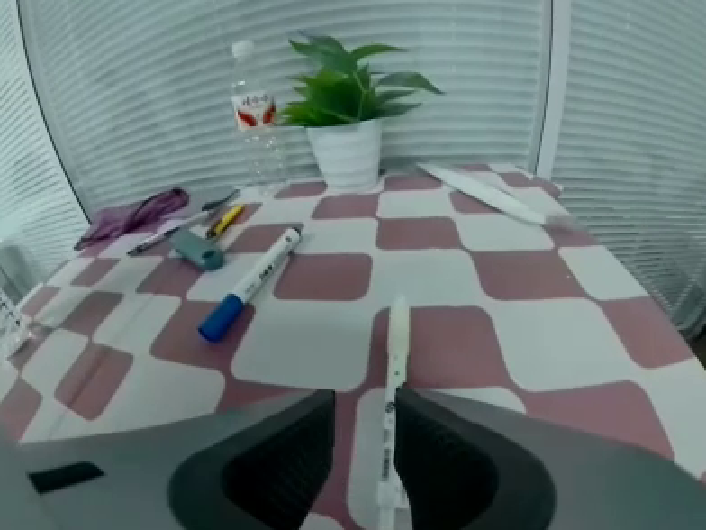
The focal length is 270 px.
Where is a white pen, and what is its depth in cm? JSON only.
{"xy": [397, 341], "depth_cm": 16.3}
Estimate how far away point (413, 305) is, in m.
0.199
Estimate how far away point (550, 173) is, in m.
0.449
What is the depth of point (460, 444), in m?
0.066
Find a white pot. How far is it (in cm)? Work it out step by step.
Location: (344, 154)
Opposite edges: (317, 160), (380, 153)
Apparent span = √((380 − 317)² + (160 − 153)²) = 63 px
Physical span ≈ 8.6 cm
Depth = focal length × physical span ÷ apparent span = 270 × 8.6 ÷ 63 = 36.9 cm
